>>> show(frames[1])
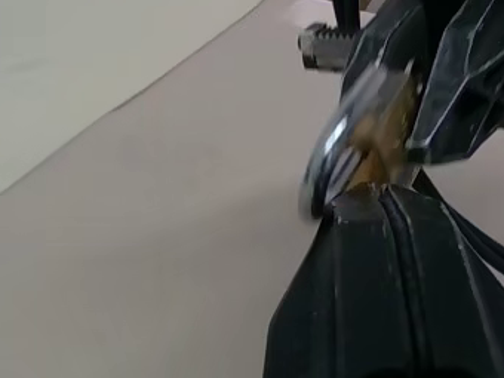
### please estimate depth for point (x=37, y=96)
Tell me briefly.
The camera sees point (x=37, y=96) at a depth of 41.5 cm.

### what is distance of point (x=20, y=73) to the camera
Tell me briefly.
Looking through the camera, point (x=20, y=73) is about 43.8 cm away.

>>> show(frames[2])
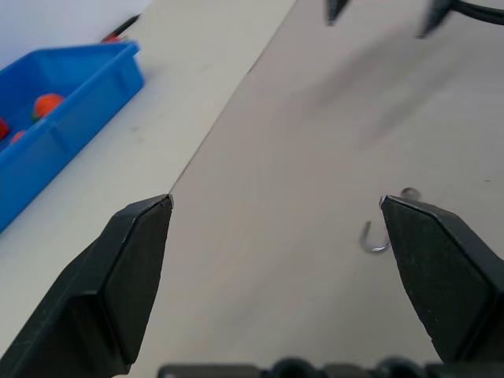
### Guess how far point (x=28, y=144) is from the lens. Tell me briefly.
Looking through the camera, point (x=28, y=144) is about 34.2 cm away.

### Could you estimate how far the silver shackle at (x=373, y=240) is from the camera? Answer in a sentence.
The silver shackle at (x=373, y=240) lies at roughly 20.5 cm from the camera.

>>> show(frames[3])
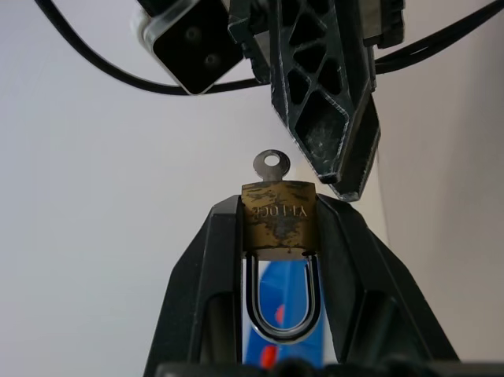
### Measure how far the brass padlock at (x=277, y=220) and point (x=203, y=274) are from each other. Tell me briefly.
The brass padlock at (x=277, y=220) and point (x=203, y=274) are 3.2 cm apart.

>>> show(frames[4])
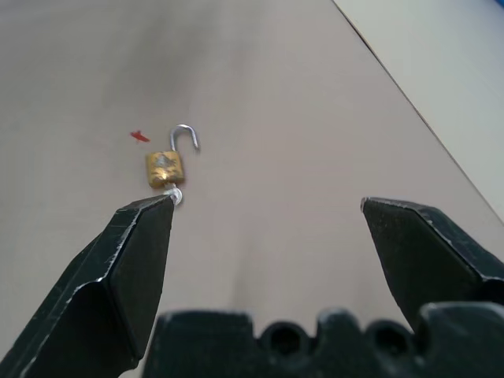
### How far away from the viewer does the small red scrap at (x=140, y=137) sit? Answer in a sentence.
The small red scrap at (x=140, y=137) is at a depth of 23.2 cm.

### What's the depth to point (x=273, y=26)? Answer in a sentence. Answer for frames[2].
From where the picture was taken, point (x=273, y=26) is about 51.7 cm away.

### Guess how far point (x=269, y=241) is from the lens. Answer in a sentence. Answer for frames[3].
The estimated depth of point (x=269, y=241) from the camera is 8.7 cm.

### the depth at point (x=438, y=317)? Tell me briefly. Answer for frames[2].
Point (x=438, y=317) has a depth from the camera of 7.3 cm.

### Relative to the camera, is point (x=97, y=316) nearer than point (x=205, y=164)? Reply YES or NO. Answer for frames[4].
YES.

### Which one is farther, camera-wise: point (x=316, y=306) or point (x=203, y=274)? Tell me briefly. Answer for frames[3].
For point (x=316, y=306) versus point (x=203, y=274), the deeper object is point (x=316, y=306).

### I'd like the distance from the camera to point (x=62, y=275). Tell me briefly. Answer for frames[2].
Looking through the camera, point (x=62, y=275) is about 6.1 cm away.

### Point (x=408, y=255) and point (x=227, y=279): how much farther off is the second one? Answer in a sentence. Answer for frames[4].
Point (x=227, y=279) sits deeper in the scene than point (x=408, y=255), by 10.6 cm.

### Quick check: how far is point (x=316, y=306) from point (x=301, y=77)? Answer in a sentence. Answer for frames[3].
A straight line from point (x=316, y=306) to point (x=301, y=77) would be 6.4 cm long.

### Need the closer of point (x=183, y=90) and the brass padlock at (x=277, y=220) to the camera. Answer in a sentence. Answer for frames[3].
Depth-wise, of point (x=183, y=90) and the brass padlock at (x=277, y=220), the nearer is the brass padlock at (x=277, y=220).

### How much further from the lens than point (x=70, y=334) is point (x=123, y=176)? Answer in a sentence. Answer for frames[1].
Point (x=123, y=176) is farther from the camera than point (x=70, y=334) by 9.7 cm.

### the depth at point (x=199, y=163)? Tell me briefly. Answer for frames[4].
The distance between the lens and point (x=199, y=163) is 22.3 cm.

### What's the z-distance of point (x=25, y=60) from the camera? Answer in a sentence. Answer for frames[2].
The estimated depth of point (x=25, y=60) from the camera is 53.5 cm.

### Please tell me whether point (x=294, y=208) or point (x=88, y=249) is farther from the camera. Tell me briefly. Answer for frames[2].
For point (x=294, y=208) versus point (x=88, y=249), the deeper object is point (x=294, y=208).

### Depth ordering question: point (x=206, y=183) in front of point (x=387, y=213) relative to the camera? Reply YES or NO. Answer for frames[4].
NO.

